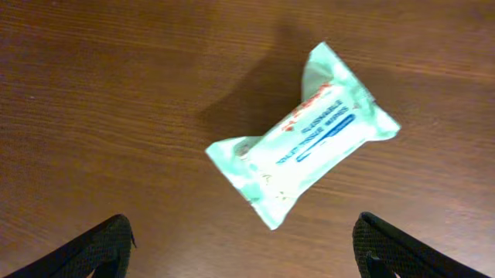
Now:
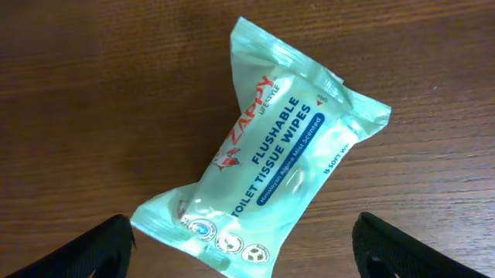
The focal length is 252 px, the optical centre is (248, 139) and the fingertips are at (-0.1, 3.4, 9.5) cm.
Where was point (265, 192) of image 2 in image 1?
[302, 154]
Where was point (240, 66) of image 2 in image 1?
[311, 71]
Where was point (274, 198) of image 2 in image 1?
[306, 160]
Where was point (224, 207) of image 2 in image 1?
[273, 156]
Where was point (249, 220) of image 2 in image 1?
[286, 169]
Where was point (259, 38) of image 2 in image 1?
[330, 58]
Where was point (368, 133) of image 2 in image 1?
[380, 137]
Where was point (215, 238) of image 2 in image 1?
[258, 176]
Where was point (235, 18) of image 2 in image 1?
[313, 38]
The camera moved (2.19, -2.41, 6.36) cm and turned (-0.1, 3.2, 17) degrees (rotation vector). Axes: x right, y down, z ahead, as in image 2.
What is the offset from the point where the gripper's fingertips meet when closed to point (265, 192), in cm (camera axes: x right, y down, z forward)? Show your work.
Match in image 1: (302, 154)
Lens distortion: small
Corrected for the turn = (302, 154) rotated by (0.1, -3.2, -17) degrees = (290, 139)
Disparity in y = 139 - 192 = -53 px
Pixels from centre = 139 - 139 = 0 px
Depth = (focal length · move down - pixels from centre · move ahead) / disparity = (252 · (-2.41) - 0 · 6.36) / (-53) = (-607.32 - 0) / (-53) = -607.32 / (-53) = 11.5 cm
Right of the camera = (x - centre x) · depth / focal length = (265 - 248) · 11.5 / 252 = 0.8 cm
Down from the camera = (y - centre y) · depth / focal length = (192 - 139) · 11.5 / 252 = 2.4 cm
From the fingertips = (right, down, depth) - fingertips = (0.8, 2.4, 11.5) - (-0.1, 3.4, 9.5) = (0.9, -1.0, 2.0) cm
Between the fingers? no
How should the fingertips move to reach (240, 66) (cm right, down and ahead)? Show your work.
Match in image 1: (311, 71)
Lens distortion: small
Corrected for the turn = (311, 71) rotated by (0.1, -3.2, -17) degrees = (274, 58)
Disparity in x = 274 - 240 = 34 px
Pixels from centre = 274 - 248 = 26 px
Depth = (focal length · move right - pixels from centre · move ahead) / disparity = (252 · 2.19 - 26 · 6.36) / 34 = (551.88 - 165.36) / 34 = 386.52 / 34 = 11.4 cm
Right of the camera = (x - centre x) · depth / focal length = (240 - 248) · 11.4 / 252 = -0.4 cm
Down from the camera = (y - centre y) · depth / focal length = (66 - 139) · 11.4 / 252 = -3.3 cm
From the fingertips = (right, down, depth) - fingertips = (-0.4, -3.3, 11.4) - (-0.1, 3.4, 9.5) = (-0.3, -6.7, 1.9) cm
Between the fingers? no
